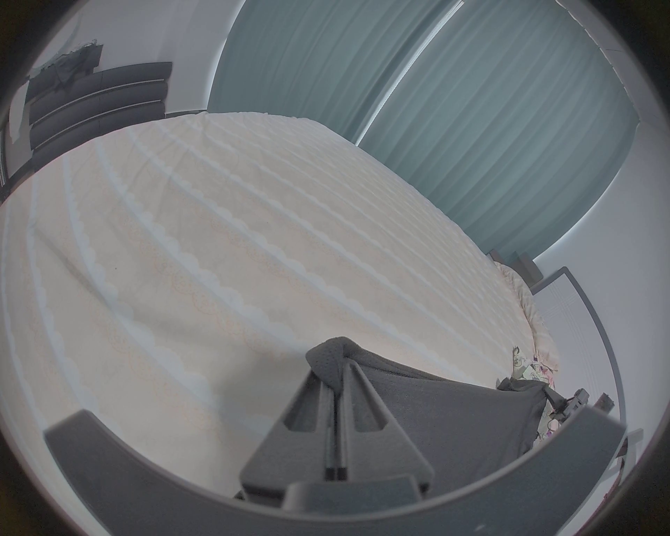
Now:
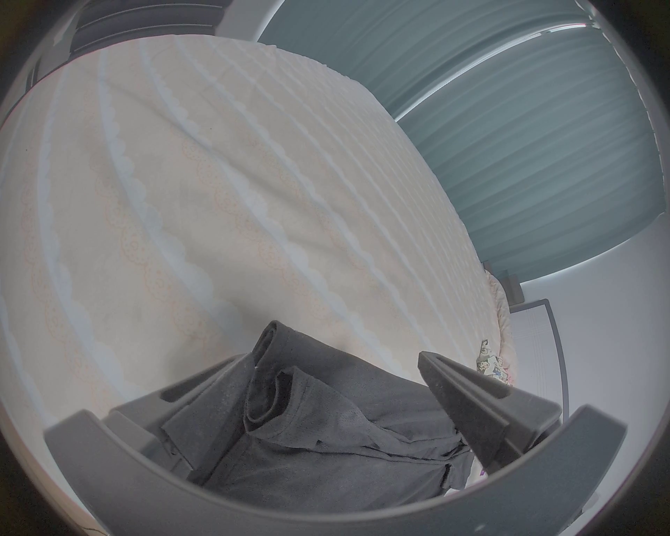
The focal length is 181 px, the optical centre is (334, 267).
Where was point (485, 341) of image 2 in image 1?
[515, 350]
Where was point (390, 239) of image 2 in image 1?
[364, 312]
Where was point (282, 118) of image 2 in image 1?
[198, 211]
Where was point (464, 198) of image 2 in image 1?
[449, 196]
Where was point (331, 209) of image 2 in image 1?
[267, 318]
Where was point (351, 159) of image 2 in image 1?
[296, 224]
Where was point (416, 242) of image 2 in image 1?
[403, 291]
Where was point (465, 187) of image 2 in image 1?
[447, 186]
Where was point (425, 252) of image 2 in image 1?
[417, 297]
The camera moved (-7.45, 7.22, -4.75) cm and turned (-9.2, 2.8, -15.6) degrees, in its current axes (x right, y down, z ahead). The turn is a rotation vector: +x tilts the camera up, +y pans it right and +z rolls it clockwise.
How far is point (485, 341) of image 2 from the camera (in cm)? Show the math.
Same point in image 1: (515, 350)
Lens distortion: too large to triangulate
Depth by eye ≈ 52.3 cm
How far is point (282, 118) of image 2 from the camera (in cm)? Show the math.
Same point in image 1: (198, 211)
Lens distortion: too large to triangulate
Depth by eye ≈ 21.0 cm
